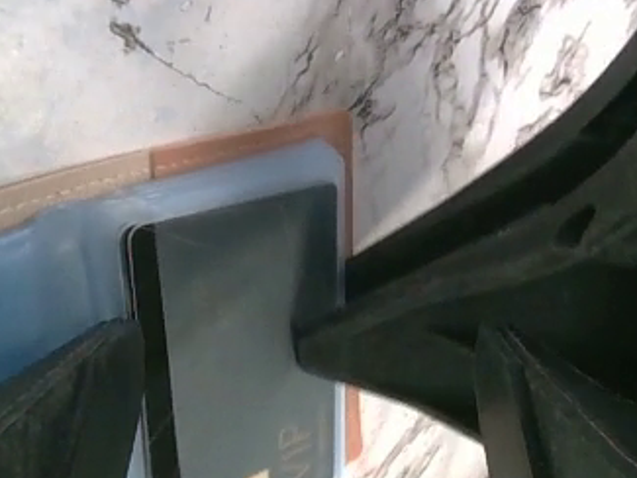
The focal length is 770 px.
Question: Nearer to camera: the spot at (628, 420), or the dark credit card at pixel (230, 371)? Answer in a sentence.
Answer: Of the spot at (628, 420) and the dark credit card at pixel (230, 371), nearest the camera position is the spot at (628, 420).

Question: closest to cam between the spot at (528, 44) and the spot at (100, 130)? Answer in a sentence.
Answer: Of the two, the spot at (528, 44) and the spot at (100, 130), the one nearest the camera is the spot at (100, 130).

Question: Depth estimate for the spot at (193, 283), please. Answer in a sentence.
Answer: In camera coordinates, the spot at (193, 283) has a depth of 16.2 cm.

Question: Compute the depth of the spot at (320, 110) in camera coordinates. Answer in a sentence.
Answer: From the viewpoint of this photo, the spot at (320, 110) is 18.9 cm away.

Question: what depth is the spot at (590, 296) at
Answer in a sentence.
Answer: The distance from the camera to the spot at (590, 296) is 14.2 cm.

Question: What is the distance between the camera and the spot at (612, 112)? Answer in a sentence.
Answer: The camera is separated from the spot at (612, 112) by 15.2 cm.

Question: how far the spot at (193, 283) from the dark credit card at pixel (230, 371)
Answer in a sentence.
Answer: In the real scene, the spot at (193, 283) and the dark credit card at pixel (230, 371) are separated by 2.5 cm, point to point.

